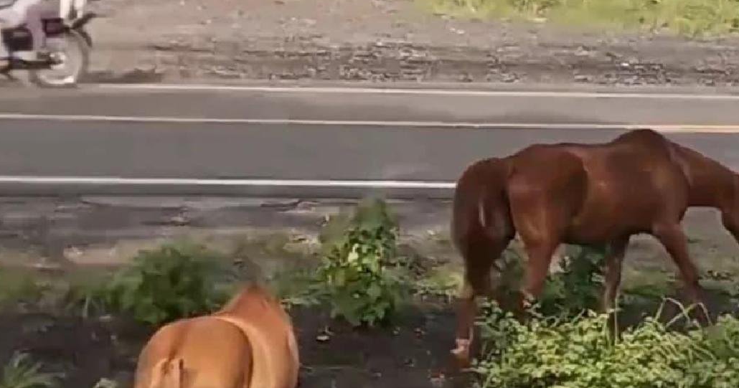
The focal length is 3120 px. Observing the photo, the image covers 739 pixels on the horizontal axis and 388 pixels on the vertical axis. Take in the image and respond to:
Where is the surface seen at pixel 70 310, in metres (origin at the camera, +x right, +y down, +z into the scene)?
(-1.29, 0.51, 13.46)

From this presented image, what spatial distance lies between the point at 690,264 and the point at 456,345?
39.5 inches

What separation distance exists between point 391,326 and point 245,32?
14194 mm

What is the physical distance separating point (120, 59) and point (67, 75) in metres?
1.44

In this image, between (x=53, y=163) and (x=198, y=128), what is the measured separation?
2.57m

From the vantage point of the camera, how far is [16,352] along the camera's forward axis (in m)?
12.4

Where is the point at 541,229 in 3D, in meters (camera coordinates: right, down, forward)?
(0.63, 0.13, 11.48)

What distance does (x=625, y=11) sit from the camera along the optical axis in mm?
28431

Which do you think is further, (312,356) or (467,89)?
(467,89)

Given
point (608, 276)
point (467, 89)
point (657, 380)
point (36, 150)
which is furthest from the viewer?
point (467, 89)

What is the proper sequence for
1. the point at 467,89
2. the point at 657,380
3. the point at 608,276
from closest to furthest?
the point at 657,380, the point at 608,276, the point at 467,89

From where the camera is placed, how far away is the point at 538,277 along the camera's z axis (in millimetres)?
11664

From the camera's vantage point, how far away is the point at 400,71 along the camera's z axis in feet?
86.1

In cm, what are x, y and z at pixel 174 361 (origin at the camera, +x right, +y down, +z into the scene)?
(-51, 44, 817)

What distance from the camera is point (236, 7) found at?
1083 inches

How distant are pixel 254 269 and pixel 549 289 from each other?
266 cm

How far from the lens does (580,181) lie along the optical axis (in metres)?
11.7

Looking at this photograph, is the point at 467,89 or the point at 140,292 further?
the point at 467,89

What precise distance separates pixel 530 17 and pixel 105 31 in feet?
13.9

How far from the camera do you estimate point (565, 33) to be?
28073 mm

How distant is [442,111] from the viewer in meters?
23.5

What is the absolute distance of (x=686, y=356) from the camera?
11108 millimetres
